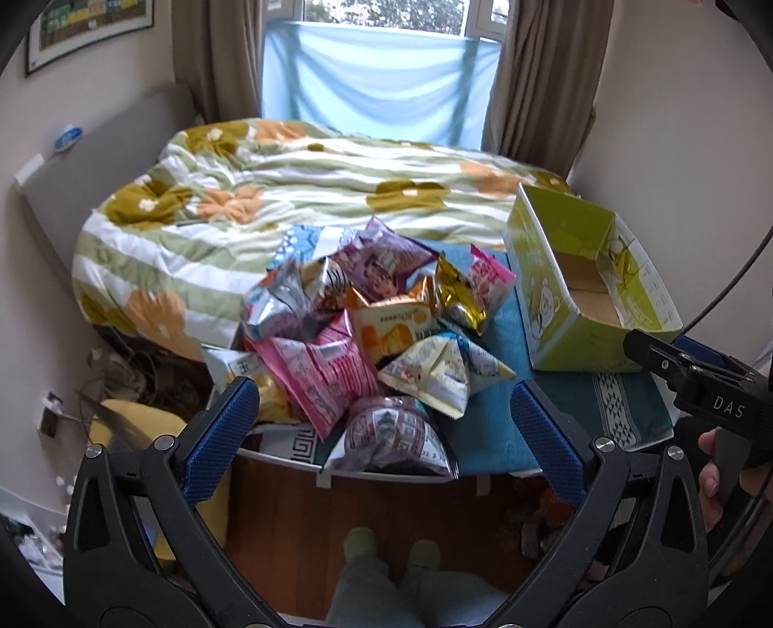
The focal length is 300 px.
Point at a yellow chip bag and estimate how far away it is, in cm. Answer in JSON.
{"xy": [390, 325], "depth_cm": 33.7}
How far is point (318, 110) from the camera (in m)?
1.289
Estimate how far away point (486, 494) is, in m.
0.816
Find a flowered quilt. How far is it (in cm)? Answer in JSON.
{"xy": [170, 253], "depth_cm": 66.9}
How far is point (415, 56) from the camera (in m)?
1.095
